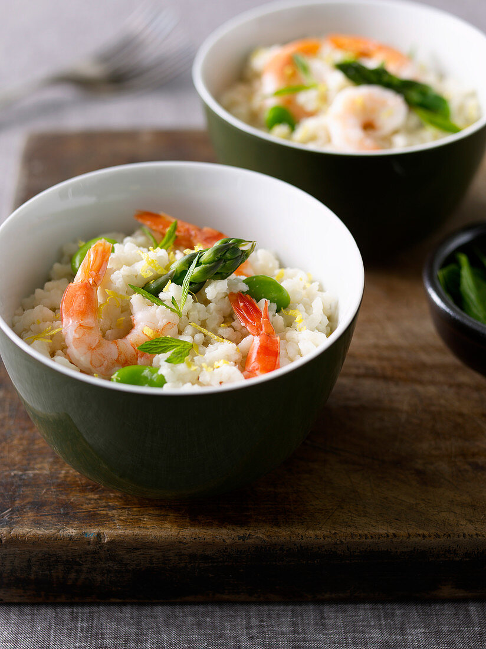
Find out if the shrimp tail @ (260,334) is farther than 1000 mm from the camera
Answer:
Nope.
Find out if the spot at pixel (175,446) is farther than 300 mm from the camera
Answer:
Yep.
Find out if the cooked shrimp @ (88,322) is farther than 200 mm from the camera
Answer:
Yep.
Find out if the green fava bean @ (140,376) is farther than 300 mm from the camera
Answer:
Yep.
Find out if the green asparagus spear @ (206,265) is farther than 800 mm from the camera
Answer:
Nope.
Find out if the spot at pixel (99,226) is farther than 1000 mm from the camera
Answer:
Nope.
